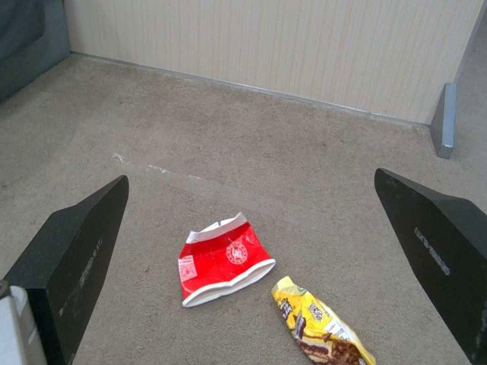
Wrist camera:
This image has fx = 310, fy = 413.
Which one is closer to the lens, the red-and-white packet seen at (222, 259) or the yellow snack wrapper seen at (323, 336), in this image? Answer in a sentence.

Of the red-and-white packet seen at (222, 259) and the yellow snack wrapper seen at (323, 336), the shallower in depth is the yellow snack wrapper.

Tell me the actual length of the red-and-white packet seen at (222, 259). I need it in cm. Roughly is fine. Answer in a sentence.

The estimate for the length of the red-and-white packet seen at (222, 259) is 15 centimetres.

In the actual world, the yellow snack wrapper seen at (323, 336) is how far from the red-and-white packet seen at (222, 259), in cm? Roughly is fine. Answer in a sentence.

The vector from the yellow snack wrapper seen at (323, 336) to the red-and-white packet seen at (222, 259) has a length of 19 centimetres.

